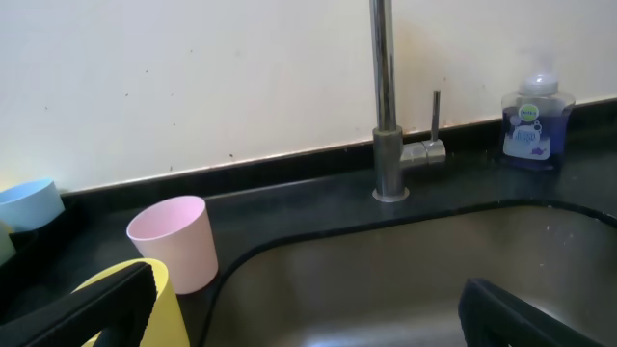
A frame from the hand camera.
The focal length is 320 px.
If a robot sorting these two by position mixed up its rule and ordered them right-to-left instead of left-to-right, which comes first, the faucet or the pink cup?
the faucet

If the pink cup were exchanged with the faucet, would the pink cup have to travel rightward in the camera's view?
yes

